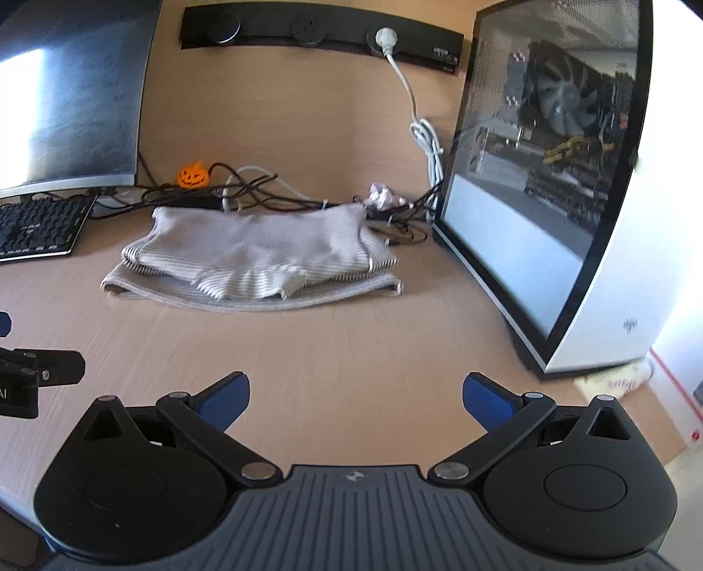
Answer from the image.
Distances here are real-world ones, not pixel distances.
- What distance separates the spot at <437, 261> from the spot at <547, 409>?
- 16 inches
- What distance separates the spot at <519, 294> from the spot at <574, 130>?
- 7 inches
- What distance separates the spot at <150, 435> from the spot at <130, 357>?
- 8 inches
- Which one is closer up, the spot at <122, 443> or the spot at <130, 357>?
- the spot at <122, 443>
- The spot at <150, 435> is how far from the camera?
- 3 inches
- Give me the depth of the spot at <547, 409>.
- 3 inches
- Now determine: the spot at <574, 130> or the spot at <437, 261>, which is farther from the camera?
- the spot at <437, 261>
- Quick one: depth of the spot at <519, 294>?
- 13 inches
